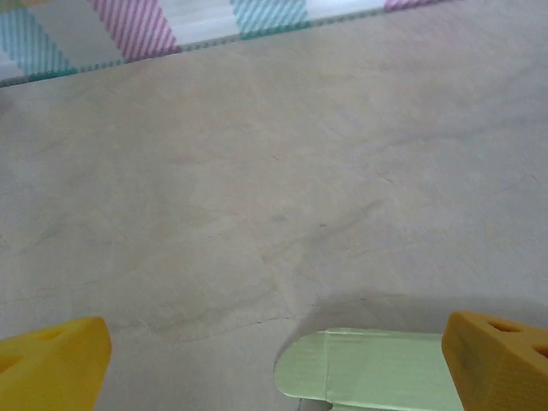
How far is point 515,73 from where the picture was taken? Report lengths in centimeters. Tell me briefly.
Point 515,73 has a depth from the camera of 28.1 cm.
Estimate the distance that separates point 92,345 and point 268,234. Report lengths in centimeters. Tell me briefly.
The distance from point 92,345 to point 268,234 is 17.3 cm.
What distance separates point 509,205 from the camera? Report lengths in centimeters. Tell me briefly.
Along the camera's viewing axis, point 509,205 is 22.2 cm out.
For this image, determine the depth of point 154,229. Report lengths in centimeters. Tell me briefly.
Looking through the camera, point 154,229 is about 28.1 cm away.
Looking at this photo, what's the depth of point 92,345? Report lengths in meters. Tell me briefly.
Point 92,345 has a depth from the camera of 0.087 m.
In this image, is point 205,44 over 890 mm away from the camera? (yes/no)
No.
